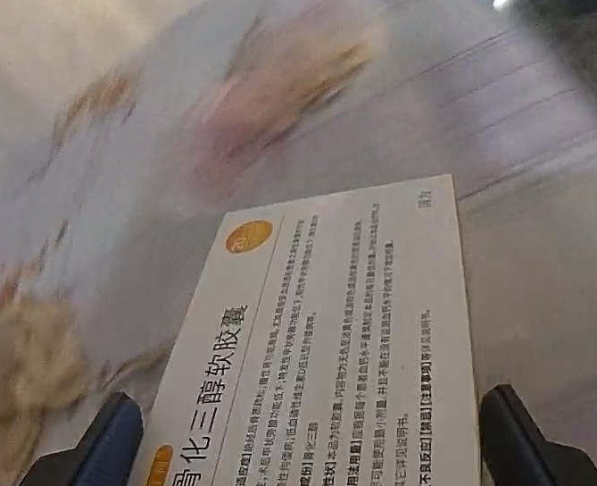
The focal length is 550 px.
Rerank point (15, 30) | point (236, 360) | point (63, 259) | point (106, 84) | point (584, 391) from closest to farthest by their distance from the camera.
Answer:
point (236, 360), point (584, 391), point (63, 259), point (106, 84), point (15, 30)

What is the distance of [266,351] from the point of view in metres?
0.128

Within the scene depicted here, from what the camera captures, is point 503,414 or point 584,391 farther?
point 584,391

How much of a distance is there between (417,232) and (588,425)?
0.081 meters

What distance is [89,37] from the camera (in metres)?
1.159

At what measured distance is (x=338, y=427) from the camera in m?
0.106

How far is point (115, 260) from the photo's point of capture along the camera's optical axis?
35.5 cm

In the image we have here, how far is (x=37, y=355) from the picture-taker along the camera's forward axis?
0.346 meters

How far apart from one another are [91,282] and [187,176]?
0.099m

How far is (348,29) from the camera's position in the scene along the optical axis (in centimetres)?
35.9

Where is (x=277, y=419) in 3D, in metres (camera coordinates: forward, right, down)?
(0.111, -0.005, 0.037)

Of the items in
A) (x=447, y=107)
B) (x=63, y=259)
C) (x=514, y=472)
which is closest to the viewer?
(x=514, y=472)

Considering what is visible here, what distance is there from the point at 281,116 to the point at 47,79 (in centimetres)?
113.7

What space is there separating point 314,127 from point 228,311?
193mm

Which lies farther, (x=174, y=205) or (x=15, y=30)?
(x=15, y=30)

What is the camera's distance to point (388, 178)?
0.836 feet

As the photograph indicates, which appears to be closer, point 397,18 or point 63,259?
point 397,18

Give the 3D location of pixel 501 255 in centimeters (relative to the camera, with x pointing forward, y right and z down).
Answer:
(19.7, 7.6, 0.4)

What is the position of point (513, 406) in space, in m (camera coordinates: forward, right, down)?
(0.100, 0.043, 0.032)

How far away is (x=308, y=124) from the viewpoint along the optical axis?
0.319 metres

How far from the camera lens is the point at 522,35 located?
26.2 centimetres

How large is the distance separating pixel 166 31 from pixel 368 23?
0.308 m

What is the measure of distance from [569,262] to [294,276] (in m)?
0.102
